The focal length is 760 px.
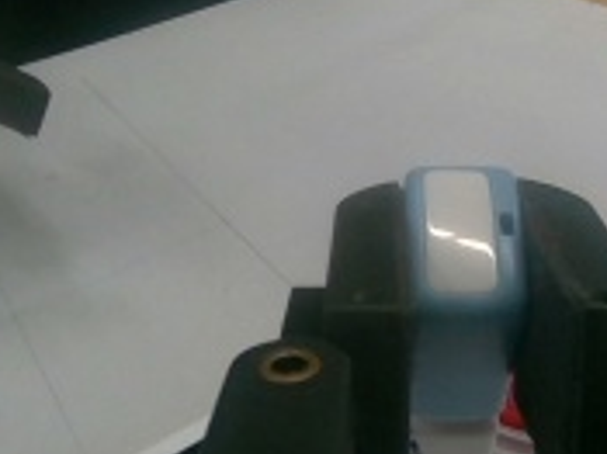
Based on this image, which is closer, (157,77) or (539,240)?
(539,240)

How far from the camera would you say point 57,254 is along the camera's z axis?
34.0 cm

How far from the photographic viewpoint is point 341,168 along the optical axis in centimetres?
36.2

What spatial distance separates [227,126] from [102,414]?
0.19 m

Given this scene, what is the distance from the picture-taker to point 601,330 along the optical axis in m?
0.07

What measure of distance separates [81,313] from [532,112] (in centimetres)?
23.4

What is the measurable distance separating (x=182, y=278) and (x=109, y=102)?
17.9cm

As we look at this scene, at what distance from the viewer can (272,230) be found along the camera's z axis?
330 millimetres

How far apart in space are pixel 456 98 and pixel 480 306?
329mm

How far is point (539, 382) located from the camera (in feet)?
0.27

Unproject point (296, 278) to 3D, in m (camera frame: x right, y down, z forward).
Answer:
(-0.002, 0.020, 0.302)

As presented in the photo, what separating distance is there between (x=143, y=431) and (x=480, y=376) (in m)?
0.18

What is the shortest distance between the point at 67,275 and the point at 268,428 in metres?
0.28

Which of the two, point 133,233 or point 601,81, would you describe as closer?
point 133,233

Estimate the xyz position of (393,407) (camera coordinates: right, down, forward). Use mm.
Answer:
(9, 18, 75)

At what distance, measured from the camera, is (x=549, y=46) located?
433 mm

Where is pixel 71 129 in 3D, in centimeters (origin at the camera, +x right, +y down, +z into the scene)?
(-12.6, -5.4, 42.9)

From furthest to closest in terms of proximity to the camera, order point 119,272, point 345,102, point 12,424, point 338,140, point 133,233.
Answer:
1. point 345,102
2. point 338,140
3. point 133,233
4. point 119,272
5. point 12,424

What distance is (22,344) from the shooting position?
0.976ft

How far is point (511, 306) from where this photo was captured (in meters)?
0.09

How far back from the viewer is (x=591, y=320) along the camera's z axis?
0.07 m

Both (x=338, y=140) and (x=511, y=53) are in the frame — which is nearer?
(x=338, y=140)

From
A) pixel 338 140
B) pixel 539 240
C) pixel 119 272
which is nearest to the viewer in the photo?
pixel 539 240
